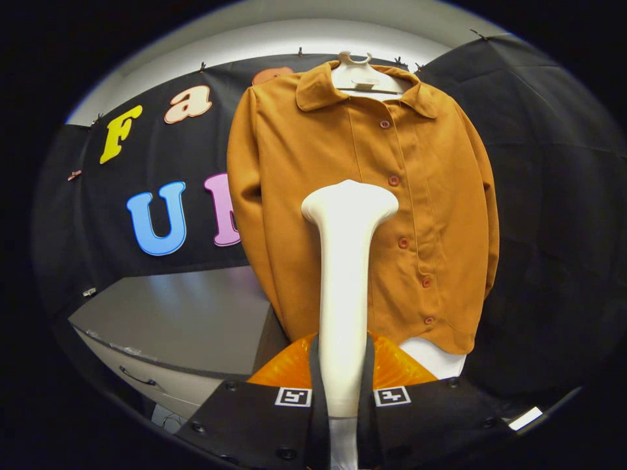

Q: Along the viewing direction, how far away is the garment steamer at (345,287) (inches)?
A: Around 4.9 inches
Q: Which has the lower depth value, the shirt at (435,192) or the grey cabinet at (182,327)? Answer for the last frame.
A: The grey cabinet
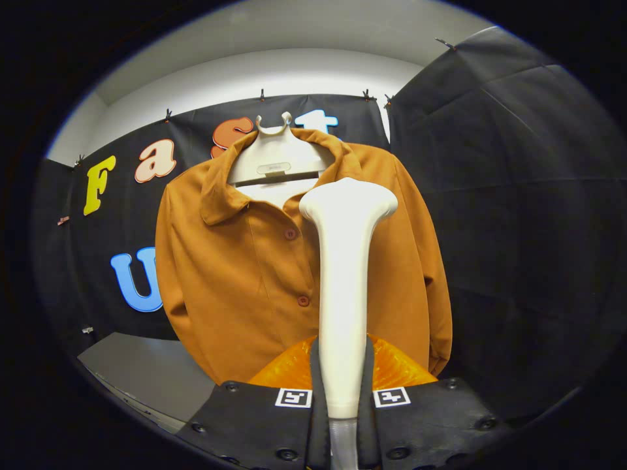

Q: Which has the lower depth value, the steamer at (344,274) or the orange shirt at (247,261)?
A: The steamer
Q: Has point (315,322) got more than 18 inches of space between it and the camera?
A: No
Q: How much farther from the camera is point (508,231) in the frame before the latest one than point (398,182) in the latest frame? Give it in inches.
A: 7.2 inches
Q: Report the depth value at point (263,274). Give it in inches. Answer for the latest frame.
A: Around 10.6 inches
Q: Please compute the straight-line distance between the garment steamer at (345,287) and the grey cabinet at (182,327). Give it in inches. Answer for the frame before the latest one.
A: Around 9.6 inches
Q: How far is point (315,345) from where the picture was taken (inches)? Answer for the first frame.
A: Around 4.4 inches
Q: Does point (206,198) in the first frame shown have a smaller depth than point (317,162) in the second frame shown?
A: No
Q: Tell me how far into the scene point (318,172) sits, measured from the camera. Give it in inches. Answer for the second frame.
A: Around 11.7 inches
